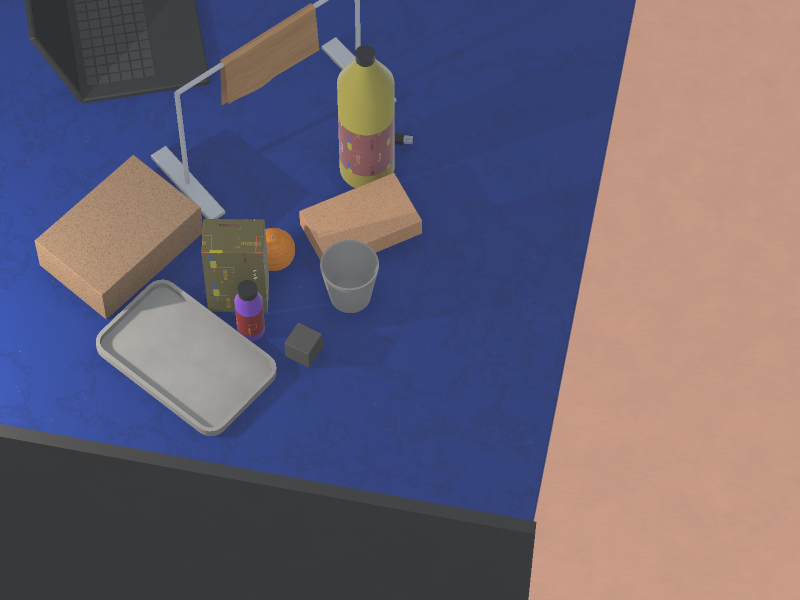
How far into the scene is the box located at x=363, y=217, counting from the camera (m)? Roughly is fine. Number only.
=> 4.2
how about the block located at x=303, y=345, is it farther than 9 m from the camera
Return a boolean.
=> False
Need depth of the spot at pixel x=663, y=314 from the camera. I need it in m. Roughly is fine. Number only.
=> 4.9
What's the range from the camera to the bottle located at x=249, y=311 (m)? Roughly is fine. Number only.
=> 4.1
is the tray located at x=186, y=357 further away than 8.1 m from cam
Return a boolean.
=> False
Find out if the spot at pixel x=127, y=265 is farther than 2 m from the camera
Return a boolean.
=> True
Estimate how far from the lens the spot at pixel x=361, y=263 is. I need it in m. Roughly is fine. Number only.
=> 4.2
Estimate the real-world distance between the box located at x=363, y=217 and the bottle located at x=249, y=311. I need it in m. Roughly is fine. Number only.
=> 0.3
